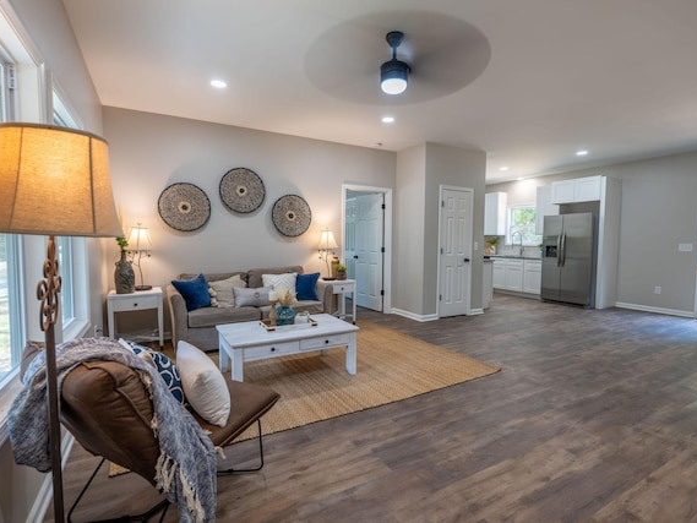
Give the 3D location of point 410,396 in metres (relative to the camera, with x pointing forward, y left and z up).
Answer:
(2.78, -0.50, -1.07)

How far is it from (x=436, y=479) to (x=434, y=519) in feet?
0.90

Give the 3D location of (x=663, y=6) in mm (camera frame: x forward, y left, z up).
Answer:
(2136, -1921, 1556)

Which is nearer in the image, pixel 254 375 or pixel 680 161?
pixel 254 375

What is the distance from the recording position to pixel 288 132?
15.6 feet

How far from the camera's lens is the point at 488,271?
622 centimetres

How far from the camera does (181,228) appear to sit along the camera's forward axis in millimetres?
4238

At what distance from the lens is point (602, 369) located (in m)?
3.37

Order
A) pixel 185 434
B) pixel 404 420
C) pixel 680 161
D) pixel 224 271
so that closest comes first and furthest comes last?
pixel 185 434
pixel 404 420
pixel 224 271
pixel 680 161

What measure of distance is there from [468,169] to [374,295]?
2.58 metres

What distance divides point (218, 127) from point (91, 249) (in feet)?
7.28

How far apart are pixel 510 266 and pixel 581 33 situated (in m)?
5.96

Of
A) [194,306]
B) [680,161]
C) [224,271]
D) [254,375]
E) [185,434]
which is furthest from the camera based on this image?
[680,161]

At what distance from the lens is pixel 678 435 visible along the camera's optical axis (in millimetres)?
2257

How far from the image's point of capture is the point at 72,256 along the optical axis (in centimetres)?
281

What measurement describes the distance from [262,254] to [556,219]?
5.53 m

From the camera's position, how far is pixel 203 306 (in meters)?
3.87

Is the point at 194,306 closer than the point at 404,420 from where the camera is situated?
No

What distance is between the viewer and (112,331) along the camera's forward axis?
11.1 ft

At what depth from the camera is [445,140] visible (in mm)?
5019

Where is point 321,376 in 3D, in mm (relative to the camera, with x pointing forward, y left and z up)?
(3171, 247, -1047)

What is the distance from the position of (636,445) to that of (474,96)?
123 inches
